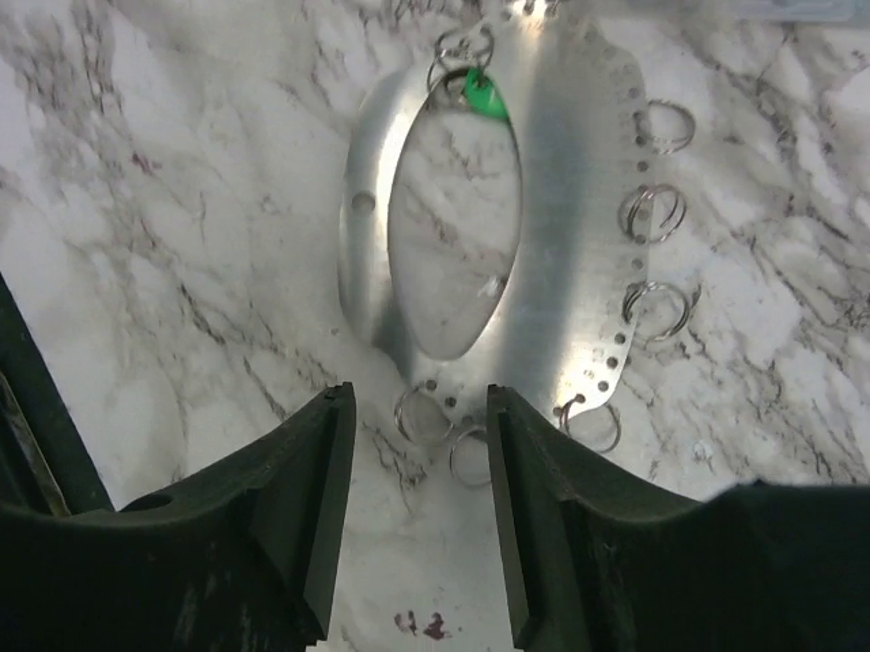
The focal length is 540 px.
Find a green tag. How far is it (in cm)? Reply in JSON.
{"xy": [481, 94], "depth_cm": 21.3}
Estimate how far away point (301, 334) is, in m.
0.212
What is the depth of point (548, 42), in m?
0.213
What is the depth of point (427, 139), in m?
0.214
